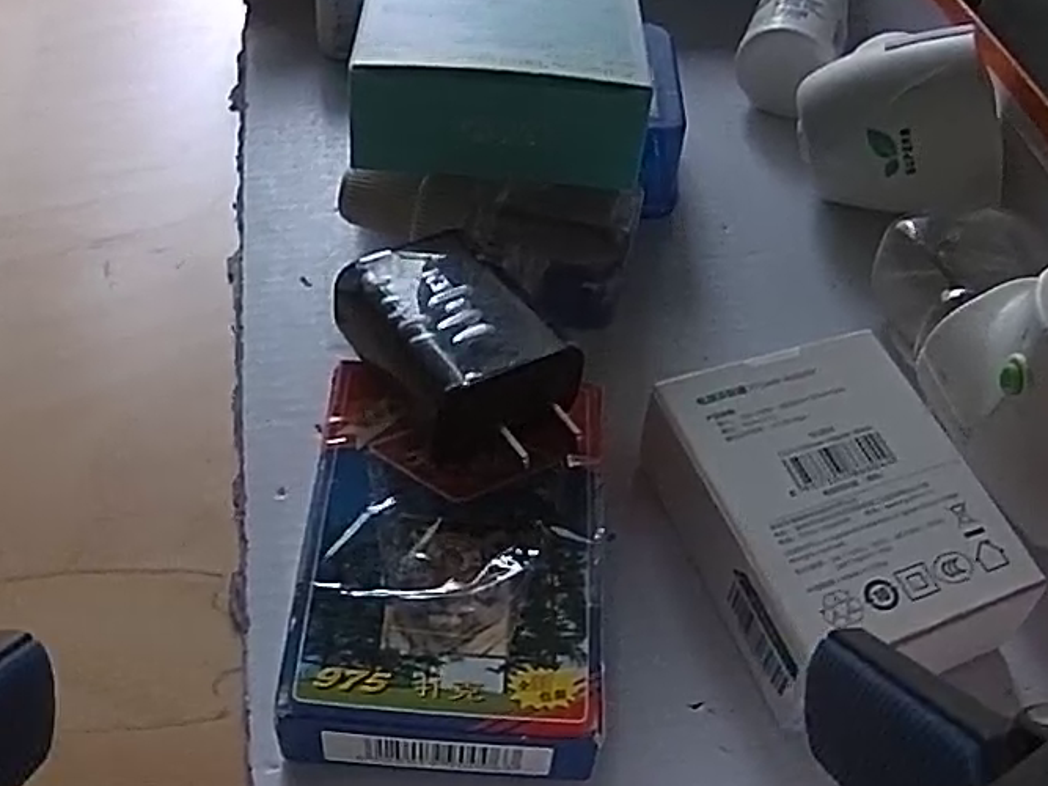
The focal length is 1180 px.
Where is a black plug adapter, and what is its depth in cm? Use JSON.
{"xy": [456, 340], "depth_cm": 22.3}
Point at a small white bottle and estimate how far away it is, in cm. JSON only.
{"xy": [789, 33], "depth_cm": 32.9}
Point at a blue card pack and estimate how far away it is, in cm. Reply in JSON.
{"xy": [448, 607], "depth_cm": 20.7}
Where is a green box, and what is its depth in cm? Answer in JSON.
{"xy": [498, 41], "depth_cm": 25.5}
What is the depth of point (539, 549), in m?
0.215
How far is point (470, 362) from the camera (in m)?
0.219
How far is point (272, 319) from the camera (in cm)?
28.2
